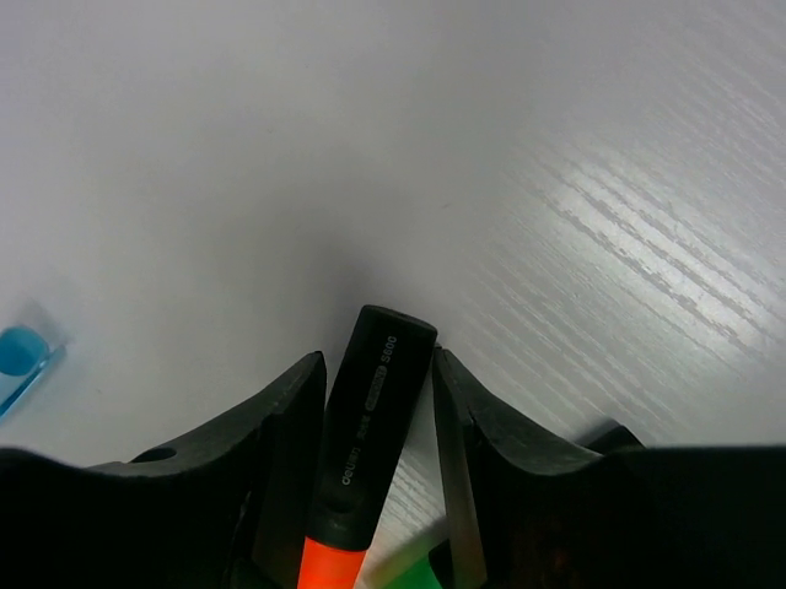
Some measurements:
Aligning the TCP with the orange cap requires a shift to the left.
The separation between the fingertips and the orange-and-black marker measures 1.2 centimetres.
